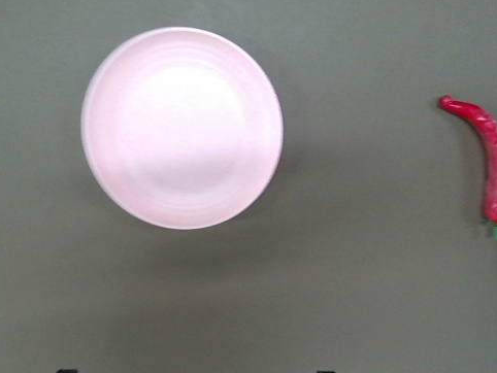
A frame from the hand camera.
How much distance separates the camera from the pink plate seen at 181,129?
Around 41.2cm

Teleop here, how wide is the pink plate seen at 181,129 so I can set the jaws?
Around 19.9cm

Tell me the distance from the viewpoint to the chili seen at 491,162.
Around 43.0cm

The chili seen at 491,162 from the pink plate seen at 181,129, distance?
Around 33.5cm

